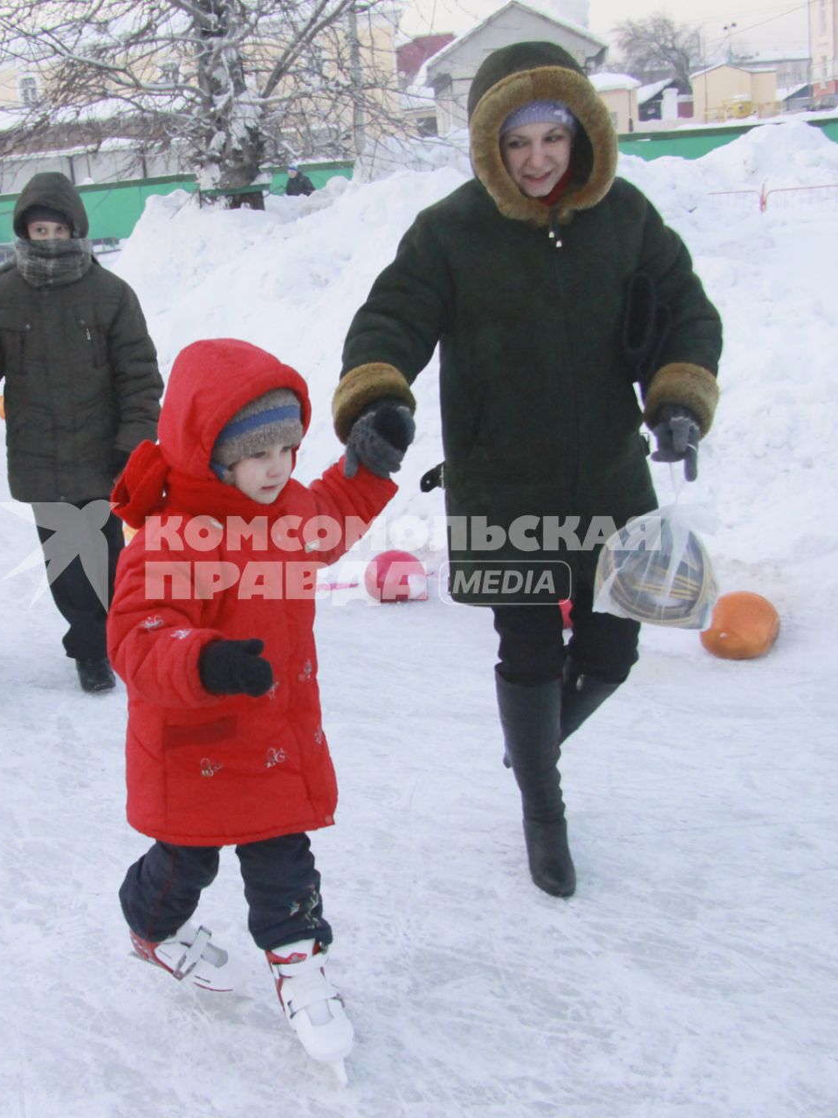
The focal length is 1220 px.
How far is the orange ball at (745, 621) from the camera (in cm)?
415.6
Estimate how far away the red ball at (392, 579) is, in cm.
503.9
